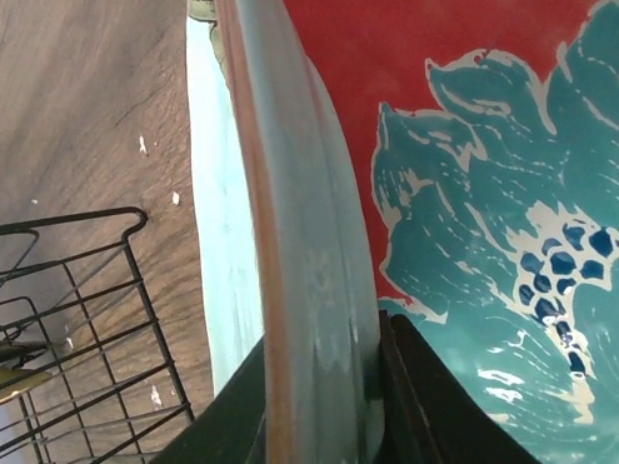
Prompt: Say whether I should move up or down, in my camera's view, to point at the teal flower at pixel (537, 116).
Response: up

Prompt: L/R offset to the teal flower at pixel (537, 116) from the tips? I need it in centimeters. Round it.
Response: 6 to the right

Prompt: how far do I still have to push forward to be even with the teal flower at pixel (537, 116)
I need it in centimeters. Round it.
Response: 6

